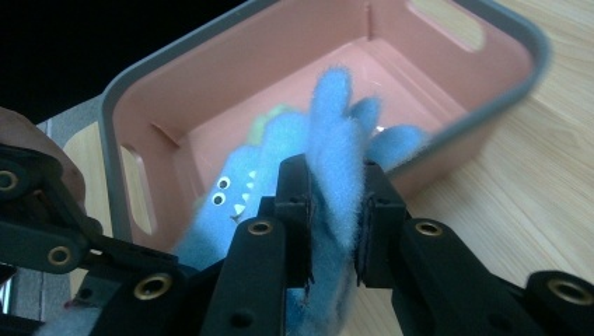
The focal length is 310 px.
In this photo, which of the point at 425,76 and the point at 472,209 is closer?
the point at 472,209

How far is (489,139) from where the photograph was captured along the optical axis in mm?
239

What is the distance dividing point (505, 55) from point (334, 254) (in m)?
0.194

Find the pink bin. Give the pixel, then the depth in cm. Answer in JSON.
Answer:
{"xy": [492, 42], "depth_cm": 19.8}

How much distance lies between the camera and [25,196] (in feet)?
0.231

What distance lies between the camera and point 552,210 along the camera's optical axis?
20.5cm

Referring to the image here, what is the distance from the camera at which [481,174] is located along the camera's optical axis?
0.227 metres

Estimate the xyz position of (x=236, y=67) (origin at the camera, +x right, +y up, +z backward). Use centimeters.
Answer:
(-5.7, 9.4, -28.7)

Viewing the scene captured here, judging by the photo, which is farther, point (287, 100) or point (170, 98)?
point (287, 100)

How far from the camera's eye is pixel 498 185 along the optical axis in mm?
221

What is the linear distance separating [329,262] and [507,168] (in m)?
0.209

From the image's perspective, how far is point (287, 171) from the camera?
0.283 ft

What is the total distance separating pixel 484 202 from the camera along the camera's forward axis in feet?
0.714

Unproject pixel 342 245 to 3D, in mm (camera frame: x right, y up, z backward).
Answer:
(12, -20, -77)

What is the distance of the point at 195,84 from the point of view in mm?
281

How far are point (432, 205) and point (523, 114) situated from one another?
0.109 m

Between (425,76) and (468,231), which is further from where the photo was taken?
(425,76)

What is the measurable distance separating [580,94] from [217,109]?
31.3 cm
